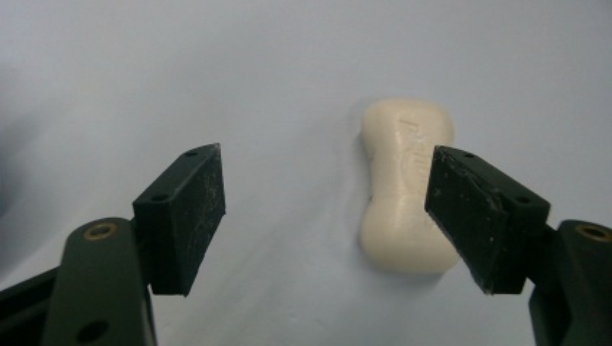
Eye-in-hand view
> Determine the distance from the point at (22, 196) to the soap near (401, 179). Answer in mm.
Just about 202 mm.
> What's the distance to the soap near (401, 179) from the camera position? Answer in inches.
Looks like 6.1 in.
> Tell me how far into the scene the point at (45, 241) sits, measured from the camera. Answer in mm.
The camera is 163 mm from the point at (45, 241).
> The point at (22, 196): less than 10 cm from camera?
no
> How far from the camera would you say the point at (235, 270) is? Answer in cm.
16.5 cm or so.
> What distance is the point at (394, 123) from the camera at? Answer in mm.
Looks like 165 mm.
